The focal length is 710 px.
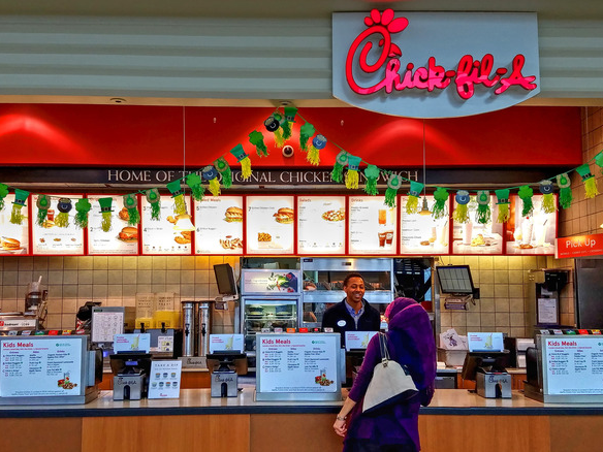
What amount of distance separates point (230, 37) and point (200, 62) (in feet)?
0.81

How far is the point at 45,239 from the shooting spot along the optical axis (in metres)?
7.16

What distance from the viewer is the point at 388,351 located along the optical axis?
3672 mm

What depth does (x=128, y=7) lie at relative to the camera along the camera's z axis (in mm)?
4301

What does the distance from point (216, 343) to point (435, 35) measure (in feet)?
7.99

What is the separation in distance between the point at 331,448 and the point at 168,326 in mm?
3683

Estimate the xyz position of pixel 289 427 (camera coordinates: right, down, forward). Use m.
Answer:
(-0.07, 1.20, 4.19)

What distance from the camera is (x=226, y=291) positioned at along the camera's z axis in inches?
284

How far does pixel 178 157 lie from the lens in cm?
676

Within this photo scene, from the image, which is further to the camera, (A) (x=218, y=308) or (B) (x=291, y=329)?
(A) (x=218, y=308)

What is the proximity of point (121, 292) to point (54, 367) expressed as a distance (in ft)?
11.3

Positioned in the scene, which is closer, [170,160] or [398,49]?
[398,49]

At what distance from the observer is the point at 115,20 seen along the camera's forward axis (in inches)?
173

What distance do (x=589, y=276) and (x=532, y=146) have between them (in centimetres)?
134

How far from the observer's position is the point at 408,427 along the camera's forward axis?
12.0 ft

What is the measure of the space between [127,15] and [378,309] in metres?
4.17

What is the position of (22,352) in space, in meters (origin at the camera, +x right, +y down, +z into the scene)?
(-1.73, 0.78, 4.34)

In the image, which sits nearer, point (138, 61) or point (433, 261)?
point (138, 61)

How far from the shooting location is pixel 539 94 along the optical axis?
445cm

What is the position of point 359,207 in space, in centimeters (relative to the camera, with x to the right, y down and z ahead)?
(59, -18, 723)

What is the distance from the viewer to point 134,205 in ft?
16.9
